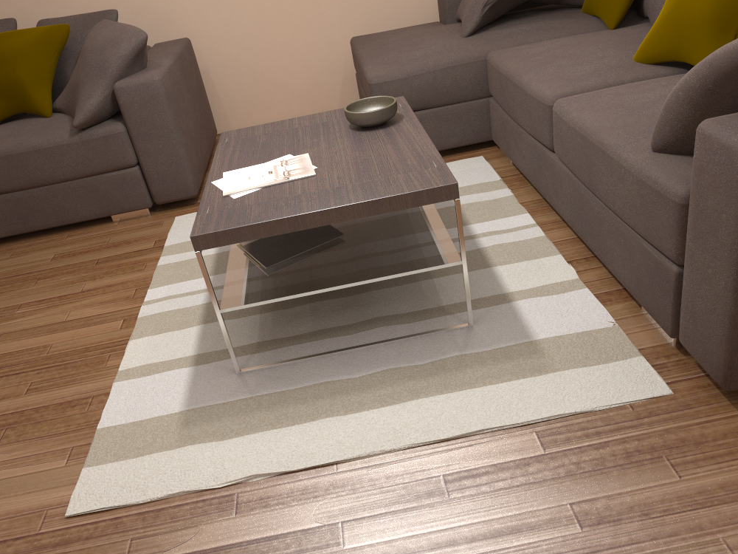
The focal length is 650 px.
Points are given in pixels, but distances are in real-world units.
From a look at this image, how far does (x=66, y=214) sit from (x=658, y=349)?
3172mm

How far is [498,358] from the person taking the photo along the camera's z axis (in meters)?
2.15

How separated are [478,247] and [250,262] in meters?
0.98

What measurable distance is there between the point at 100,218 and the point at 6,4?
72.4 inches

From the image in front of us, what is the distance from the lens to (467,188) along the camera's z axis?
336cm

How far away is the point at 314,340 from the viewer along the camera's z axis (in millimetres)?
2410

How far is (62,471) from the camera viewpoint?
204 cm

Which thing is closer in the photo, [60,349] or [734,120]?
[734,120]

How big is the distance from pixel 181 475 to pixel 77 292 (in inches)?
60.2

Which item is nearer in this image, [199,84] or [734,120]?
[734,120]

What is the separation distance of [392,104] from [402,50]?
1300 millimetres

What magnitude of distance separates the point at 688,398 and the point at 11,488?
6.70ft

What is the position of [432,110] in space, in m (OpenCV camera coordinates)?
(0.36, -0.93, 3.64)

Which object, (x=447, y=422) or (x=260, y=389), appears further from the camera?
(x=260, y=389)

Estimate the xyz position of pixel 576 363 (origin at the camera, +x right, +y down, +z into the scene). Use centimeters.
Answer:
(65, 27, 207)

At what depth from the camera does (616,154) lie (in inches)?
83.4

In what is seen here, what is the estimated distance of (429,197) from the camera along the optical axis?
206 centimetres

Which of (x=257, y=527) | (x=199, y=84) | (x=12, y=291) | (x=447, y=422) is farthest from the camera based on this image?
(x=199, y=84)

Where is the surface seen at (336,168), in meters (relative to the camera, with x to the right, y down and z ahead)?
(-0.11, -0.39, 2.34)

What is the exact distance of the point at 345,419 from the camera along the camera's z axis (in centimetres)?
202

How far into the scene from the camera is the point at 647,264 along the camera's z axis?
2.07 m

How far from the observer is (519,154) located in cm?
326

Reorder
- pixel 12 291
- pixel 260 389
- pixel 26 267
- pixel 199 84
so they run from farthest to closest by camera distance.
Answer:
pixel 199 84, pixel 26 267, pixel 12 291, pixel 260 389
